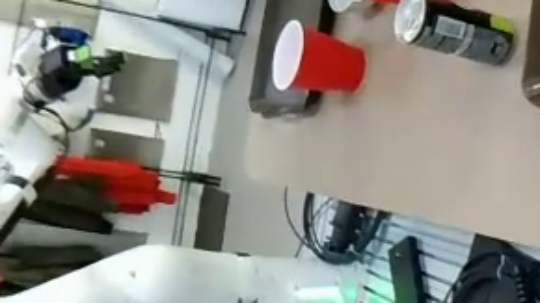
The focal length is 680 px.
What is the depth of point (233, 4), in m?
4.322
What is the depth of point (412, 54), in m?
0.835
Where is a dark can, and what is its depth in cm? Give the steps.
Pixel: (444, 26)
Edges: (446, 53), (461, 7)
Span in pixels = sqrt((461 - 446)^2 + (53 - 7)^2) = 48 px
Physical span ≈ 4.7 cm
Depth = focal length * physical span / span in pixels = 680 * 4.7 / 48 = 66.6 cm
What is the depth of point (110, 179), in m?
4.053
